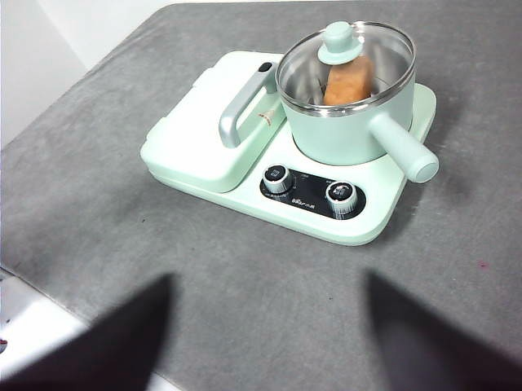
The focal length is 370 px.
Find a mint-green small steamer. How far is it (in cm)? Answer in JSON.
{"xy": [352, 133], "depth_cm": 40.1}
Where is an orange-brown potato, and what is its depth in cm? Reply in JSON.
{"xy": [348, 85], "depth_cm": 41.3}
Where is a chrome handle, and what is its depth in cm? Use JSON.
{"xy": [263, 77], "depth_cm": 48.3}
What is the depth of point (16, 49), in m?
1.323
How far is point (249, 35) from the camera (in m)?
0.817
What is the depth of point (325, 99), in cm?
42.7
